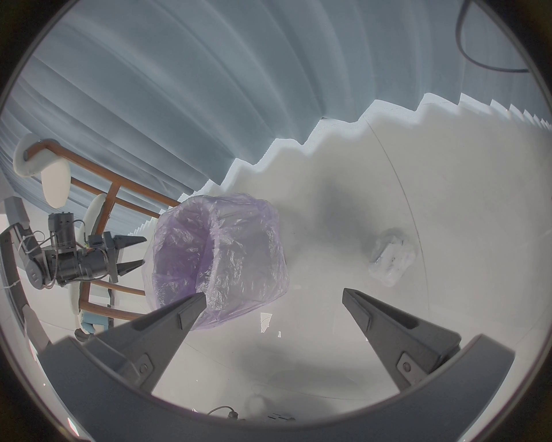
Seen from the camera, point x=178, y=262 lies at a depth of 269 mm.
Seen from the camera, point x=206, y=134 lies at a depth of 504 mm.
Seen from the camera, point x=304, y=234 lies at a depth of 384 mm.
Seen from the camera, point x=155, y=165 lies at a depth of 511 mm.
Seen from the camera, point x=370, y=115 lies at a depth of 400 mm.
Seen from the camera, point x=391, y=194 lies at a depth of 303 mm.
The direct distance between point x=178, y=262 and point x=304, y=234 works out to 305 mm.
The distance from the camera to point x=367, y=99 comes out to 350 mm.
